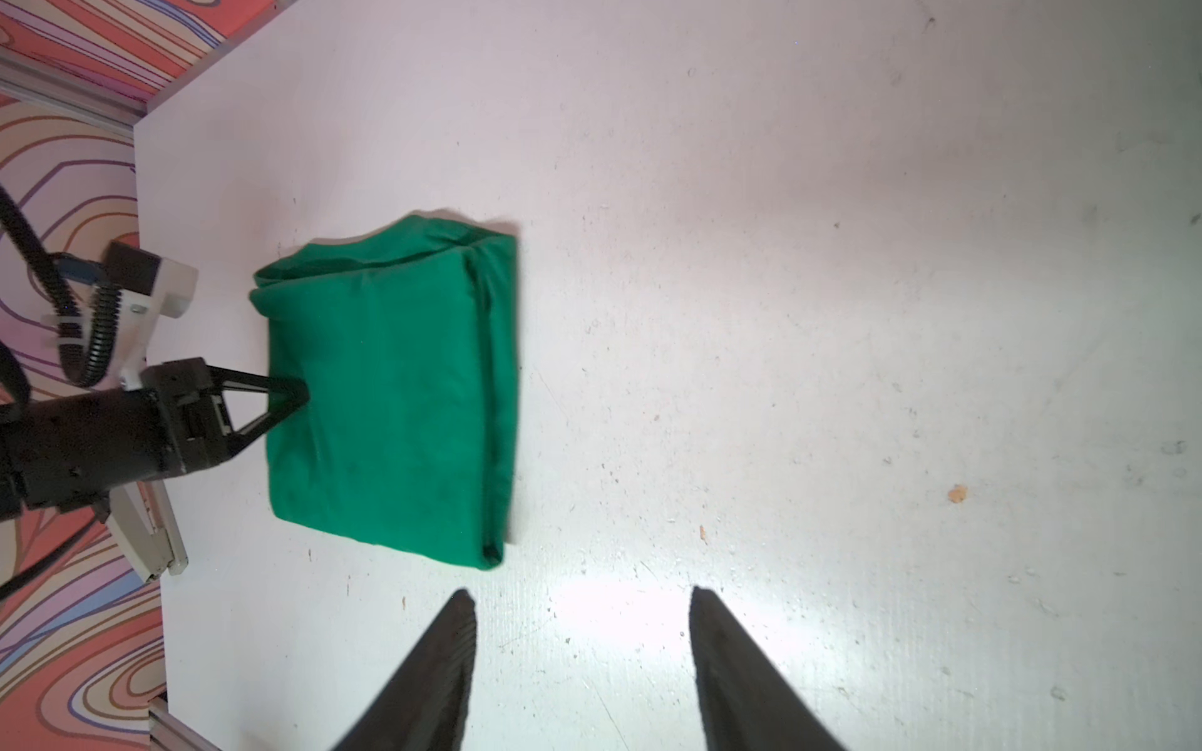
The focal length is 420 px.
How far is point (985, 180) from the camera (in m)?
0.170
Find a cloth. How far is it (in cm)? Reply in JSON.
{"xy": [390, 311], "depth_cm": 31.2}
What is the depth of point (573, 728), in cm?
26.4
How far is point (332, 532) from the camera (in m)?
0.361
